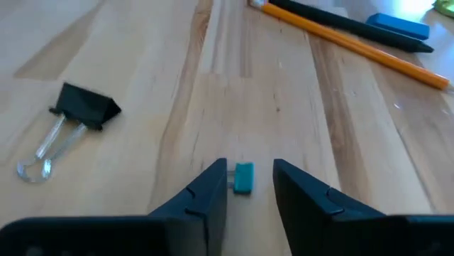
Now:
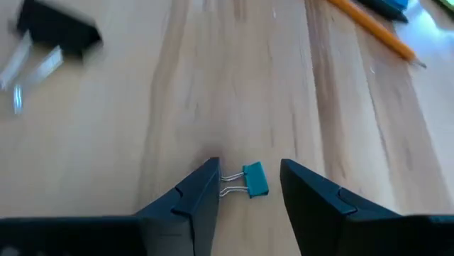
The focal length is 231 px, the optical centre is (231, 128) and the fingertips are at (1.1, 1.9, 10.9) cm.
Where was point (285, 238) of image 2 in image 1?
out of view
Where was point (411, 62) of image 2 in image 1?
[445, 90]
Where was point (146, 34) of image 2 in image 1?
[157, 103]
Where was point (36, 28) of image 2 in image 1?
[68, 110]
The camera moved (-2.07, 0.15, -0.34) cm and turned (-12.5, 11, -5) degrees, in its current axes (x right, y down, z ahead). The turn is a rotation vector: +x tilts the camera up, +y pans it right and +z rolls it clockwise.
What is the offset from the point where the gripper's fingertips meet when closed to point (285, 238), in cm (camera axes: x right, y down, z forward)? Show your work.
Match in image 1: out of view, so can't triangulate
Estimated depth ≈ 10.3 cm
Right of the camera = (x - centre x) · depth / focal length = (285 - 231) · 10.3 / 231 = 2.4 cm
Down from the camera = (y - centre y) · depth / focal length = (238 - 128) · 10.3 / 231 = 4.9 cm
From the fingertips = (right, down, depth) - fingertips = (2.4, 4.9, 10.3) - (1.1, 1.9, 10.9) = (1.3, 3.0, -0.6) cm
Would closing now pinch that exact spot? no
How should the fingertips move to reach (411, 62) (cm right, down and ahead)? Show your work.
Match in image 1: (445, 90)
Lens distortion: small
Corrected for the turn = (445, 90) rotated by (12.5, -11, 5) degrees = (386, 61)
Disparity in x = 386 - 411 = -25 px
Pixels from centre = 386 - 231 = 155 px
Depth = (focal length · move right - pixels from centre · move ahead) / disparity = (231 · (-2.07) - 155 · (-0.34)) / (-25) = (-478.17 - (-52.7)) / (-25) = -425.47 / (-25) = 17.0 cm
Right of the camera ≈ 13.4 cm
Down from the camera ≈ -4.9 cm
From the fingertips = (right, down, depth) - fingertips = (13.4, -4.9, 17.0) - (1.1, 1.9, 10.9) = (12.3, -6.8, 6.1) cm
Would closing now pinch that exact spot? no
